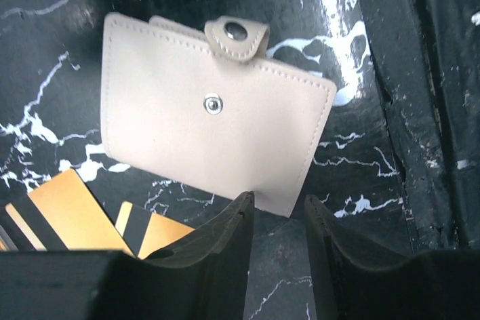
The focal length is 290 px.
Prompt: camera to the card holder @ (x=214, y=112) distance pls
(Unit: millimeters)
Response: The card holder @ (x=214, y=112) sits about 138 millimeters away.

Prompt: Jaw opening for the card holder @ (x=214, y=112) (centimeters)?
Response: It's about 11.0 centimeters across.

